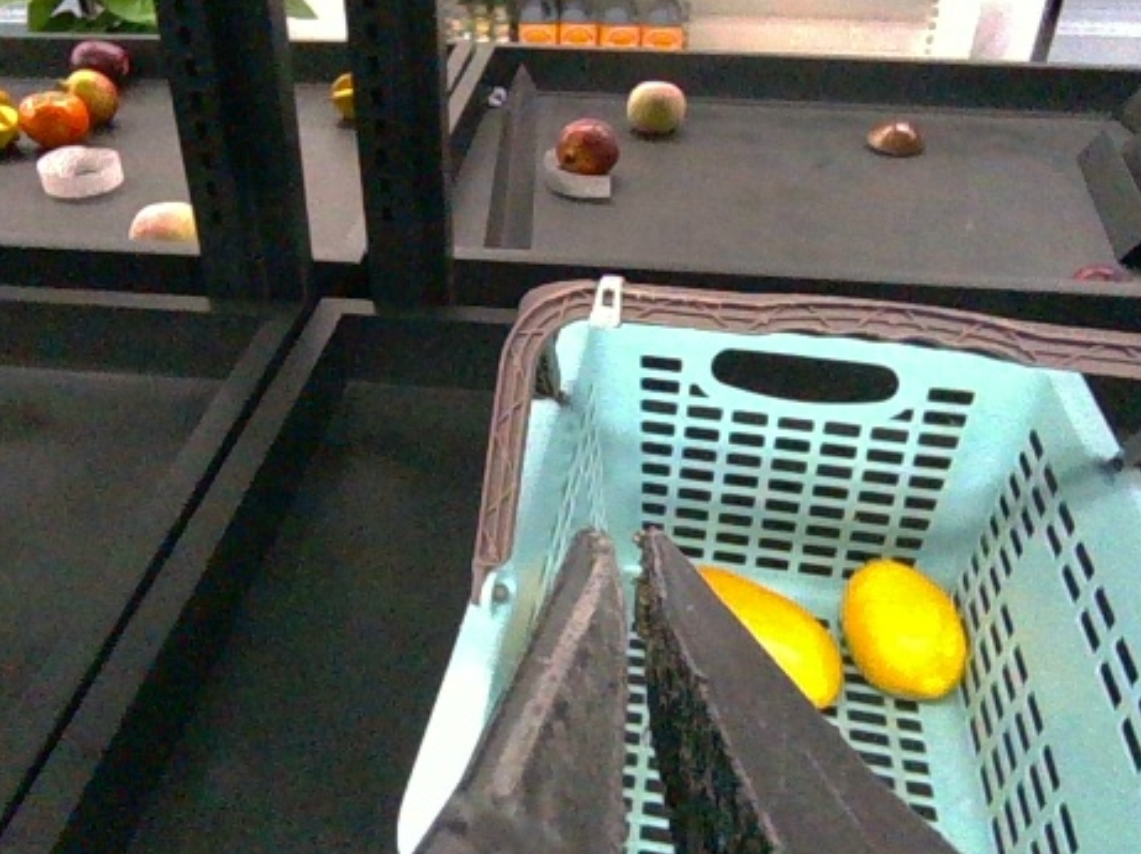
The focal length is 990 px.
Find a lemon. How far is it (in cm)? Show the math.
Pixel: (902, 628)
Edge pixels: (905, 566), (905, 697)
Span in the image = 697 - 566 = 131 px
Real span ≈ 7.6 cm
Distance from the camera = focal length * real span / span in the image = 990 * 7.6 / 131 = 57.4 cm
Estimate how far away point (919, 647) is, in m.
0.552
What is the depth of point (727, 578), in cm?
59.0
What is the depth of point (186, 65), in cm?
76.7
